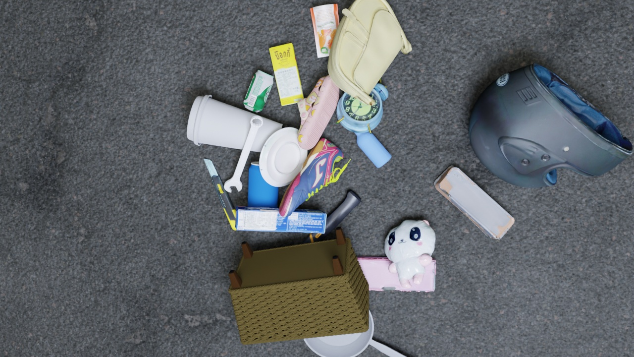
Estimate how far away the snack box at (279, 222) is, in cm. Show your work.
Edge pixels: (235, 218), (326, 221)
Physical span across the line of sight ≈ 22.9 cm
Apparent span = √((326 - 235)² + (221 - 218)²) = 91 px
Focal length ≈ 450 px
Distance from the camera = focal length × physical span / apparent span = 450 × 22.9 / 91 = 113.2 cm
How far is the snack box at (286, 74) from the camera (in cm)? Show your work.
Edge pixels: (280, 44), (292, 104)
Physical span across the line of sight ≈ 15.5 cm
Apparent span = √((292 - 280)² + (104 - 44)²) = 61 px
Distance from the camera = focal length × physical span / apparent span = 450 × 15.5 / 61 = 114.3 cm
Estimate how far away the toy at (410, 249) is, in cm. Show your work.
Edge pixels: (409, 219), (409, 287)
Physical span across the line of sight ≈ 17.3 cm
Apparent span = 287 - 219 = 68 px
Distance from the camera = focal length × physical span / apparent span = 450 × 17.3 / 68 = 114.5 cm
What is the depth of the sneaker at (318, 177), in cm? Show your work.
Edge pixels: (334, 144), (283, 217)
Physical span across the line of sight ≈ 22.0 cm
Apparent span = √((334 - 283)² + (217 - 144)²) = 89 px
Distance from the camera = focal length × physical span / apparent span = 450 × 22.0 / 89 = 111.2 cm
